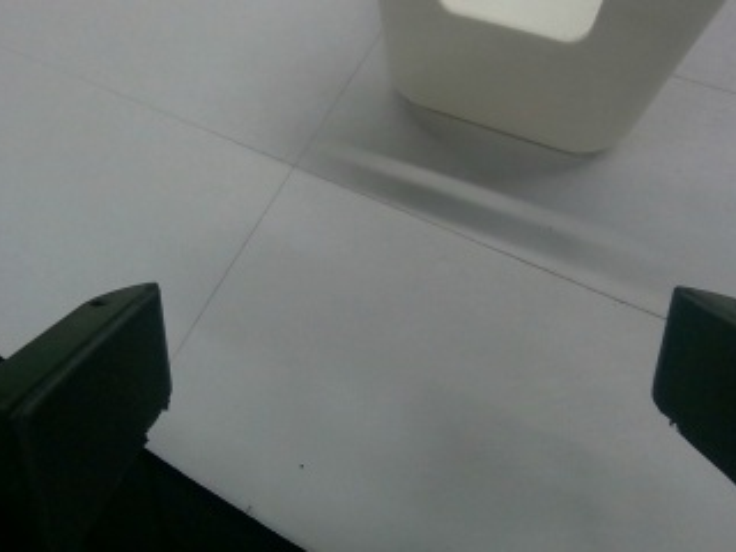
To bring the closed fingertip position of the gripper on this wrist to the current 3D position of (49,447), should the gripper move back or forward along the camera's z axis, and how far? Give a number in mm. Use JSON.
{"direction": "back", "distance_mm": 55}

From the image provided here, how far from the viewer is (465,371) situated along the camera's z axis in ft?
0.519

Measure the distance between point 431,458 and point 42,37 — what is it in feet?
0.807

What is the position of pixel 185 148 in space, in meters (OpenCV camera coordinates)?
(-0.073, -0.051, 0.197)

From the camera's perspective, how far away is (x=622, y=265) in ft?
0.541

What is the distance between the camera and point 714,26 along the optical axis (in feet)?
0.638

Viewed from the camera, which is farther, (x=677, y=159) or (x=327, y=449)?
(x=677, y=159)

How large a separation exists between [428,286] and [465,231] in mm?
24

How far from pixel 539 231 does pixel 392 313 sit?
0.058m

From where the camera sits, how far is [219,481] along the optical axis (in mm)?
154

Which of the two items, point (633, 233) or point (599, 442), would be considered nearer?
point (599, 442)

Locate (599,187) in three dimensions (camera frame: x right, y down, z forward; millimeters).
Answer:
(81, -31, 175)

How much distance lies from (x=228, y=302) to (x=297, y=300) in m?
0.024

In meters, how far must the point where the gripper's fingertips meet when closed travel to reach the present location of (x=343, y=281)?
0.062

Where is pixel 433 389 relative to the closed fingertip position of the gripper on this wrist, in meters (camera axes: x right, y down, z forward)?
(0.013, 0.029, 0.045)

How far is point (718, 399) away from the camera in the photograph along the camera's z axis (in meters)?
0.080

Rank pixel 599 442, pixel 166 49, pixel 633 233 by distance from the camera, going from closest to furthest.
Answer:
1. pixel 599 442
2. pixel 633 233
3. pixel 166 49

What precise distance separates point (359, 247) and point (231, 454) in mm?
80

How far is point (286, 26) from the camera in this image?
214 millimetres

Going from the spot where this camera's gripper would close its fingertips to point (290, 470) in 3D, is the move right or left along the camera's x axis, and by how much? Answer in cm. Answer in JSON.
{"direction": "left", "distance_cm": 3.1}

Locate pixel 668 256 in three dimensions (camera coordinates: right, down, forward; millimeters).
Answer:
(99, -6, 165)

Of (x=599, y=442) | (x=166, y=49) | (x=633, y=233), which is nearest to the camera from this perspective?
(x=599, y=442)

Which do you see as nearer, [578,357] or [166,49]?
[578,357]

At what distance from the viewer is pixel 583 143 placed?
0.169 m

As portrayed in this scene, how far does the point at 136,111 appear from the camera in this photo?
20.6 cm

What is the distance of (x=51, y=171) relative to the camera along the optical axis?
0.654 feet
